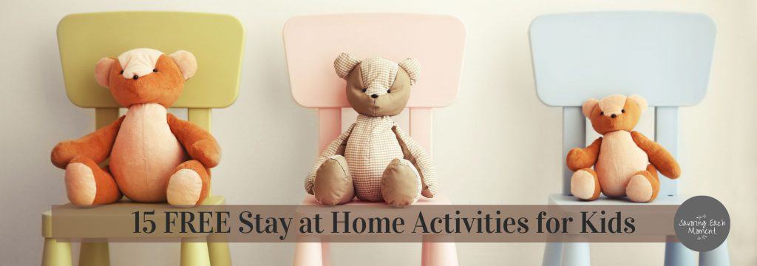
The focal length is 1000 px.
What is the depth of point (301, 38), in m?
2.083
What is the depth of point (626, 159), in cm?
198.2
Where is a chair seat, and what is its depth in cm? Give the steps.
Location: (112, 211)
Edges: (42, 221), (224, 196)
Size in pixels = √((224 - 42)² + (221 - 196)²) = 184 px
Actual size ≈ 33.7 cm
Depth = focal length × actual size / size in pixels = 1000 × 33.7 / 184 = 183.2 cm
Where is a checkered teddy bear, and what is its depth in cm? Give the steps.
Location: (373, 140)
Edges: (369, 199), (381, 58)
Size in pixels = √((381 - 369)² + (199 - 58)²) = 142 px
Actual size ≈ 27.5 cm
Depth = focal length × actual size / size in pixels = 1000 × 27.5 / 142 = 193.7 cm
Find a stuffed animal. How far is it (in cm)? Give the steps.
Location: (142, 137)
Edges: (114, 201), (177, 52)
Size in pixels = √((177 - 114)² + (201 - 52)²) = 162 px
Actual size ≈ 31.3 cm
Depth = focal length × actual size / size in pixels = 1000 × 31.3 / 162 = 193.2 cm
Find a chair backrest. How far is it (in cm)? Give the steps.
Location: (157, 35)
Edges: (60, 52), (241, 60)
Size in pixels = √((241 - 60)² + (60 - 52)²) = 181 px
Actual size ≈ 37.6 cm
Depth = focal length × actual size / size in pixels = 1000 × 37.6 / 181 = 207.7 cm
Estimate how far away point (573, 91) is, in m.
2.097
